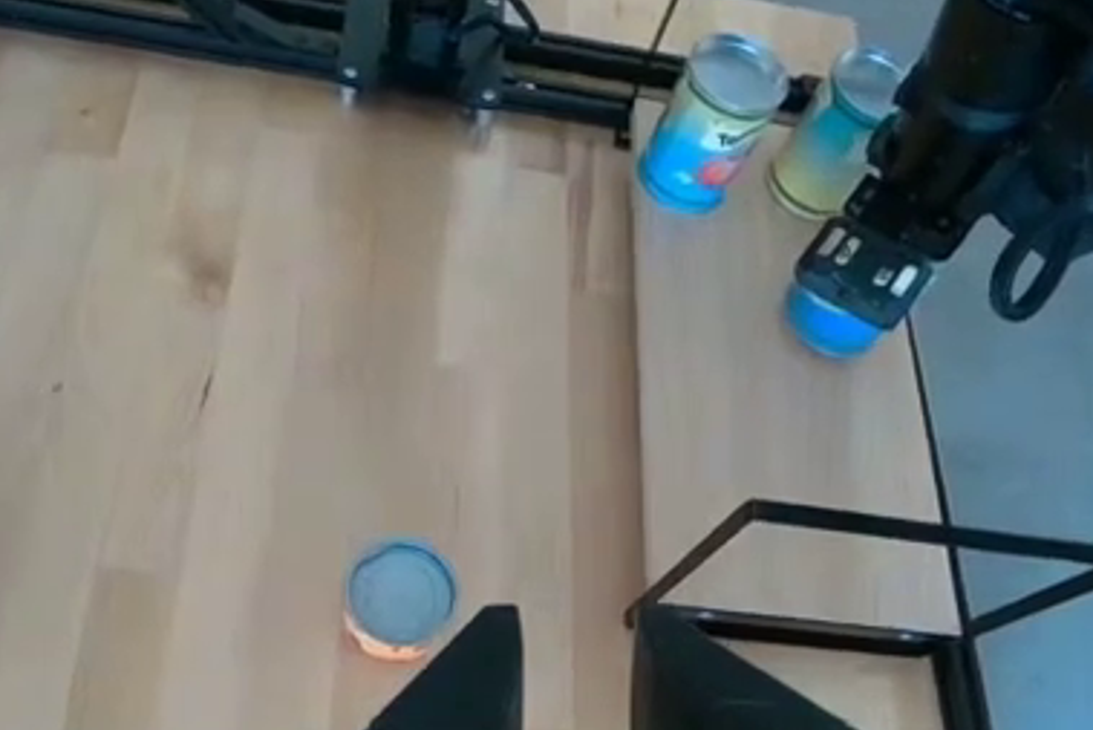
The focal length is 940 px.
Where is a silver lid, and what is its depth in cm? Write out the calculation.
Position in the image: (739, 76)
Edges: (704, 40), (771, 108)
Apparent size = sqrt((771 - 704)**2 + (108 - 40)**2) = 95 px
Real size ~ 6.4 cm
Distance from the camera = focal length * real size / apparent size = 940 * 6.4 / 95 = 63.3 cm
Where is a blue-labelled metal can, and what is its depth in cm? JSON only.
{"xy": [823, 163], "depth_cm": 64.2}
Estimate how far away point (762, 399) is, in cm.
61.3
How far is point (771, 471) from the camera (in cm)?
59.0
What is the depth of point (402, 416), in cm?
61.1
